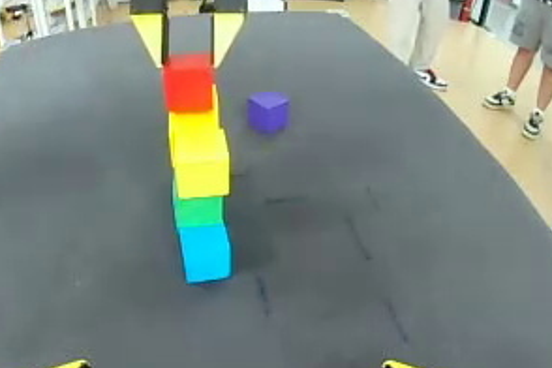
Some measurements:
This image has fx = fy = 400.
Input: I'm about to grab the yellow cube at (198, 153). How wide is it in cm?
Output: Looks like 3.1 cm.
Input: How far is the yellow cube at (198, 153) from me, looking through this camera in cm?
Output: 21.9 cm or so.
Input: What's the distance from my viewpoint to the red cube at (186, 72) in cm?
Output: Around 22.9 cm.
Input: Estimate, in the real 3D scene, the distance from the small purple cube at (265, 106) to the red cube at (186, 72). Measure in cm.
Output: That's roughly 15.8 cm.
